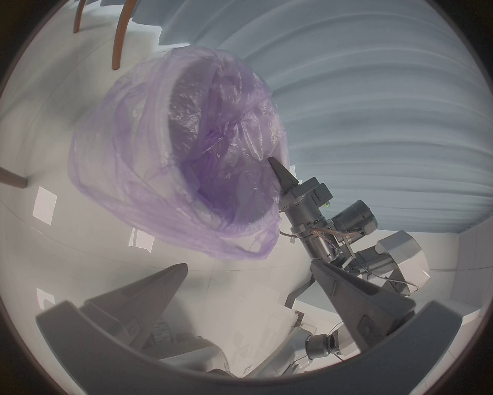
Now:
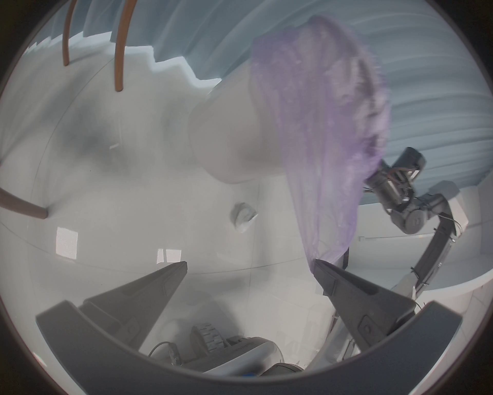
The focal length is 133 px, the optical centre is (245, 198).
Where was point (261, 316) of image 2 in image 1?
[216, 318]
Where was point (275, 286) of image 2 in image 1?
[235, 290]
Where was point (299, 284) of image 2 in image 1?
[260, 292]
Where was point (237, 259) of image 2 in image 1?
[199, 260]
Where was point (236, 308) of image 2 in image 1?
[191, 306]
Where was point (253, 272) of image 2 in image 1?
[214, 275]
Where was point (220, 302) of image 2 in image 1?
[176, 298]
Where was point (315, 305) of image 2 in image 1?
[275, 313]
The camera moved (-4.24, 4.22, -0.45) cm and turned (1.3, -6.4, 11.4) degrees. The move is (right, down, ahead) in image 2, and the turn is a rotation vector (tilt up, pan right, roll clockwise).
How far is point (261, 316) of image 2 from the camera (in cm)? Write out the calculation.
In image 1: (216, 318)
Lens distortion: too large to triangulate
Depth ≈ 53.0 cm
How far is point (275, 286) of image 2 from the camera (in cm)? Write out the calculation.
In image 1: (235, 290)
Lens distortion: too large to triangulate
Depth ≈ 62.1 cm
